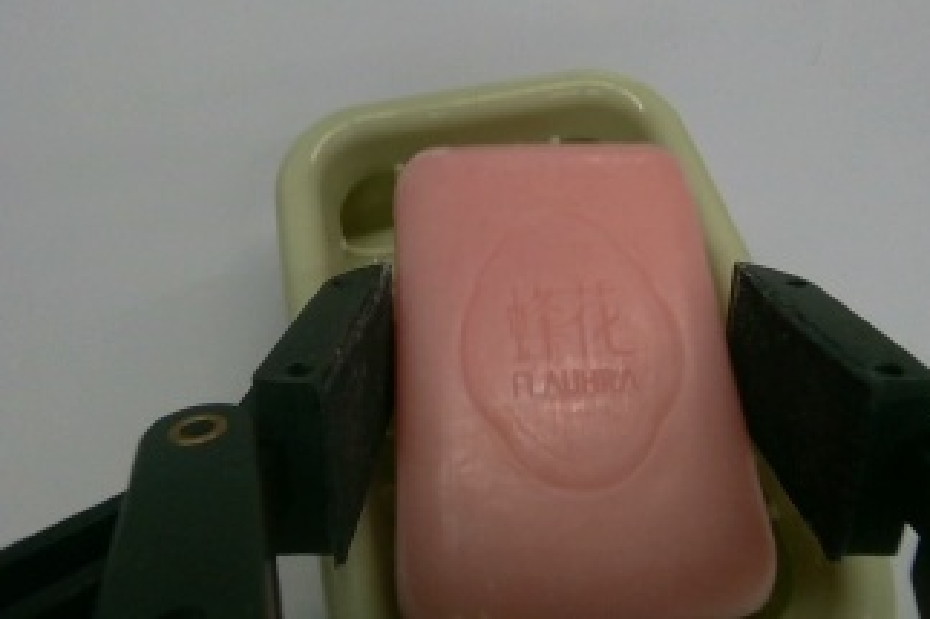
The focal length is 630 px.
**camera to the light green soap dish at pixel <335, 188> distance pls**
Depth: 13 centimetres.

